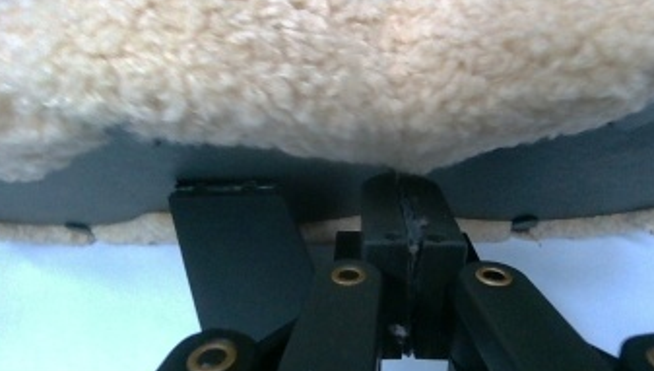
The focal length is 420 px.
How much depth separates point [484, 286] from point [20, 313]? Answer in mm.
Around 113 mm deeper.

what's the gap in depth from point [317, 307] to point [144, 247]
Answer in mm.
Something like 124 mm.

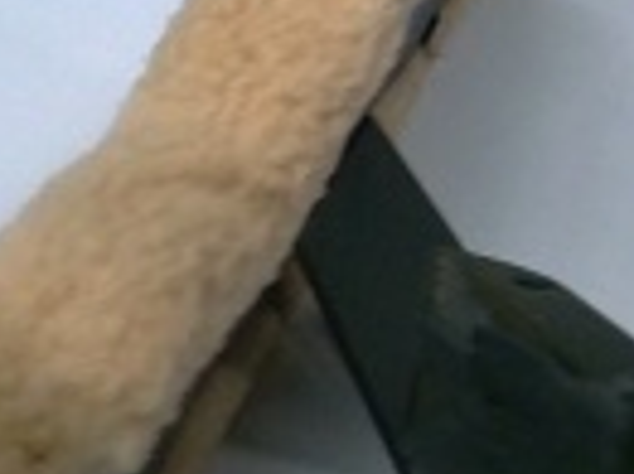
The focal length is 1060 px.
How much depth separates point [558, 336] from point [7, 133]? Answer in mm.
Around 223 mm deeper.

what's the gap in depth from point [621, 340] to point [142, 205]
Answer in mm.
Something like 54 mm.

